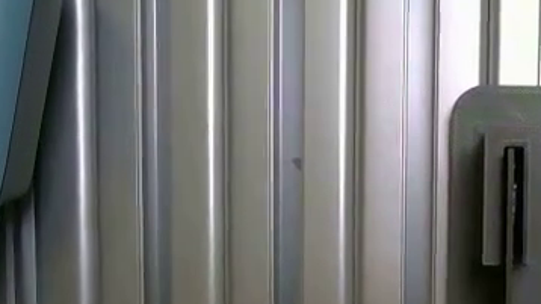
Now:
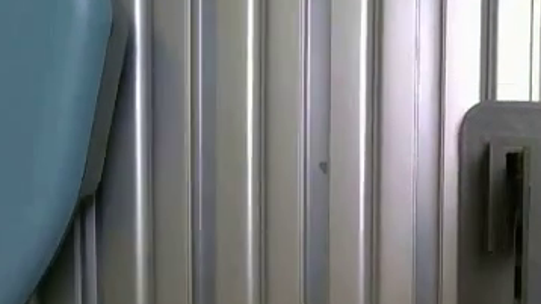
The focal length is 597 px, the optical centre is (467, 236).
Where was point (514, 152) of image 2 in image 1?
[513, 145]
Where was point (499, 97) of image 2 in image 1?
[501, 82]
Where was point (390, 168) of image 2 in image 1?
[373, 164]
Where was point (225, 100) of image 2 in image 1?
[183, 84]
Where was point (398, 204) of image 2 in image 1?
[382, 206]
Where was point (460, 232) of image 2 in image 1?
[453, 238]
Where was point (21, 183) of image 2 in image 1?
out of view
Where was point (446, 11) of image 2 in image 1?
out of view
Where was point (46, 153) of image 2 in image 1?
out of view
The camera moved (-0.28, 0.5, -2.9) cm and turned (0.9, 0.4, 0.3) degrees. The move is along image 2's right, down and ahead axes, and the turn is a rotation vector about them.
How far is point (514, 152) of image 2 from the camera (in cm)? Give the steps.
In image 1: (513, 145)
Lens distortion: small
Without the rotation = (513, 145) rotated by (-0.9, -0.4, -0.3) degrees = (508, 154)
Parallax in x = 508 - 514 = -6 px, too small to triangulate
Depth ≈ 18.3 cm
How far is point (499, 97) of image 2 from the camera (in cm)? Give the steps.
In image 1: (501, 82)
Lens distortion: small
Without the rotation = (501, 82) rotated by (-0.9, -0.4, -0.3) degrees = (496, 92)
Parallax in y = 92 - 97 = -5 px, too small to triangulate
Depth ≈ 21.0 cm
